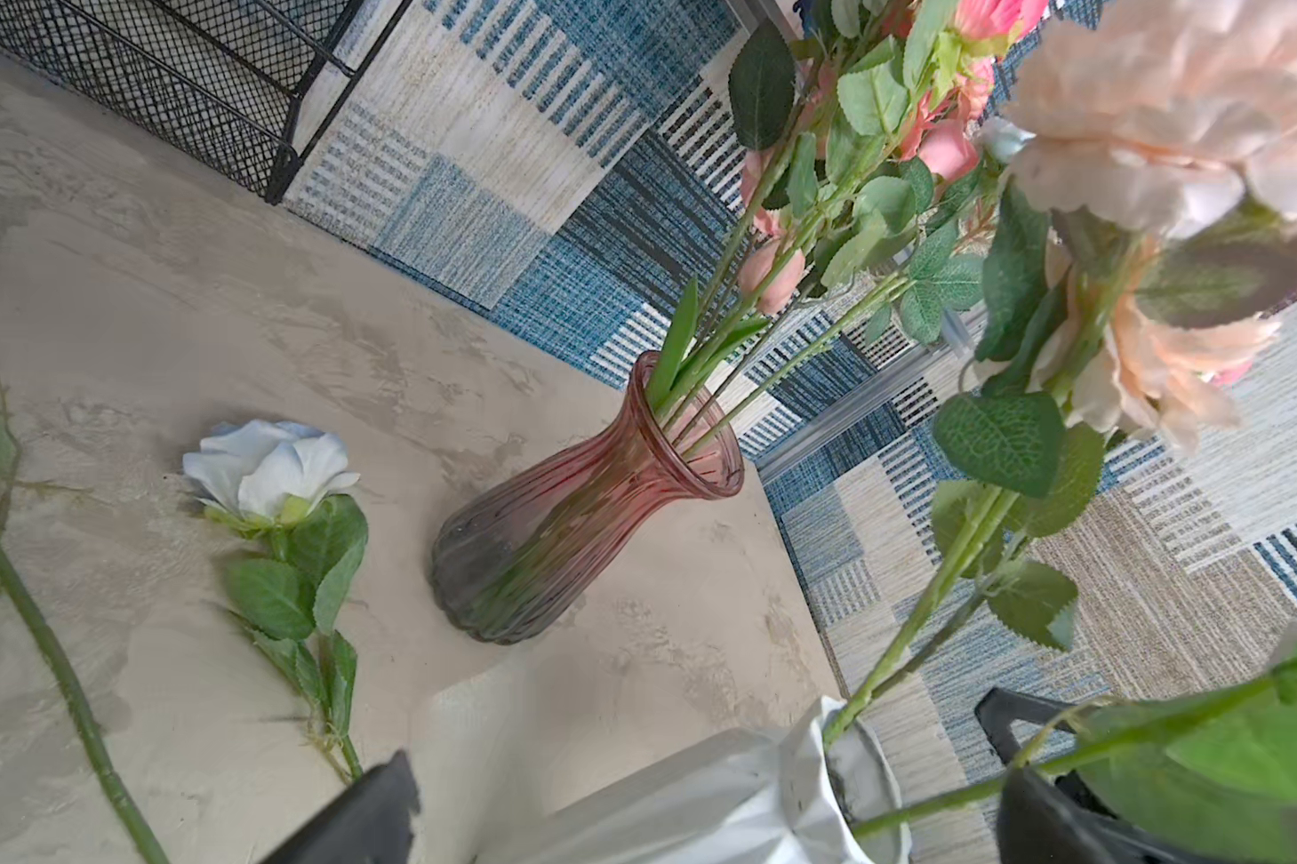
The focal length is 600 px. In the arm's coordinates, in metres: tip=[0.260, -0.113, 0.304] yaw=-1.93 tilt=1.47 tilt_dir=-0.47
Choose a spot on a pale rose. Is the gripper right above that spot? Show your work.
Pale rose: pixel (1234, 84)
Where the gripper would land: below the picture
Gap right in the picture: about 0.003 m
Gap up in the picture: about 0.076 m
Picture right, in the arm's axes = (cos(yaw), sin(yaw)) = (cos(-1.93), sin(-1.93)) = (-0.352, -0.936)
Picture up, in the arm's axes = (-sin(yaw), cos(yaw)) = (0.936, -0.352)
Move = gap right * picture right + gap up * picture up = 0.003 * (-0.352, -0.936) + 0.076 * (0.936, -0.352) = (0.070, -0.030) m
Target = tip + move = (0.260, -0.113) + (0.070, -0.030) = (0.330, -0.143) m
Length of the move = sqrt(0.070^2 + (-0.030)^2) = 0.076 m
Lined up (within 0.02 m)? 0.076 >= 0.02, so no
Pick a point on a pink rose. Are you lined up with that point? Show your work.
Pink rose: pixel (760, 261)
Where the gripper would land: below the picture
Gap right in the picture: about 0.036 m
Gap up in the picture: about 0.299 m
Picture right, in the arm's axes = (cos(yaw), sin(yaw)) = (cos(-1.93), sin(-1.93)) = (-0.352, -0.936)
Picture up, in the arm's axes = (-sin(yaw), cos(yaw)) = (0.936, -0.352)
Move = gap right * picture right + gap up * picture up = 0.036 * (-0.352, -0.936) + 0.299 * (0.936, -0.352) = (0.267, -0.139) m
Target = tip + move = (0.260, -0.113) + (0.267, -0.139) = (0.527, -0.252) m
Length of the move = sqrt(0.267^2 + (-0.139)^2) = 0.301 m
Lined up (within 0.02 m)? 0.301 >= 0.02, so no
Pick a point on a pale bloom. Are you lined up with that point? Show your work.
Pale bloom: pixel (256, 465)
Where the gripper would land: below the picture
Gap right in the picture: about -0.092 m
Gap up in the picture: about 0.213 m
Picture right, in the arm's axes = (cos(yaw), sin(yaw)) = (cos(-1.93), sin(-1.93)) = (-0.352, -0.936)
Picture up, in the arm's axes = (-sin(yaw), cos(yaw)) = (0.936, -0.352)
Move = gap right * picture right + gap up * picture up = -0.092 * (-0.352, -0.936) + 0.213 * (0.936, -0.352) = (0.232, 0.011) m
Target = tip + move = (0.260, -0.113) + (0.232, 0.011) = (0.492, -0.102) m
Length of the move = sqrt(0.232^2 + 0.011^2) = 0.232 m
Lined up (within 0.02 m)? 0.232 >= 0.02, so no
